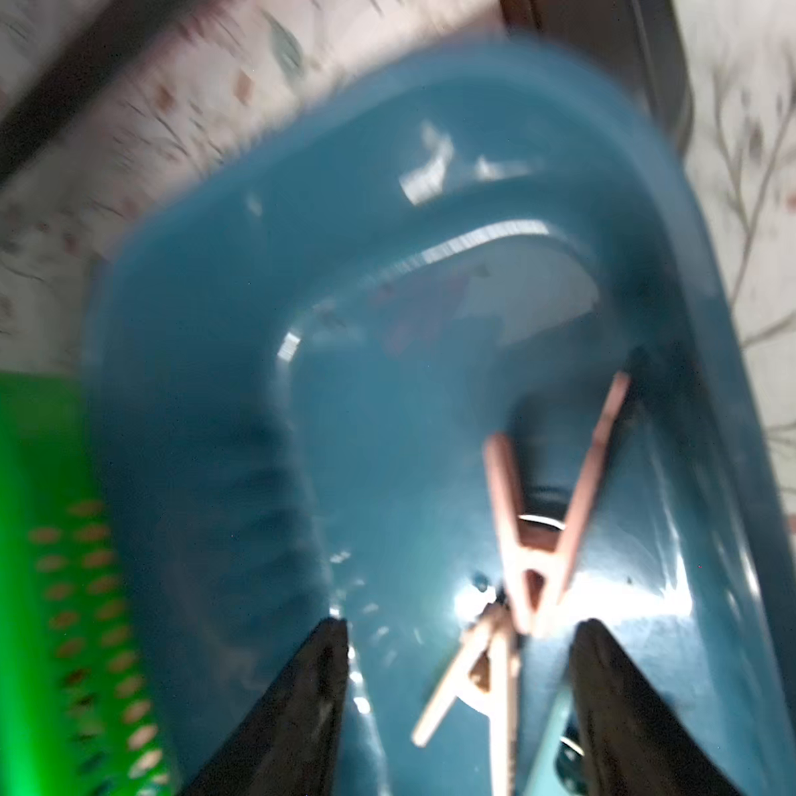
[request] To reach the pink-beige clothespin, which way would the tray at (x=207, y=330) need to slide across the image, right or left?
A: right B: left
[reply] A
[request] In the image, going from the tray at (x=207, y=330) to the pink-beige clothespin, is the direction up or down?
A: up B: down
[reply] B
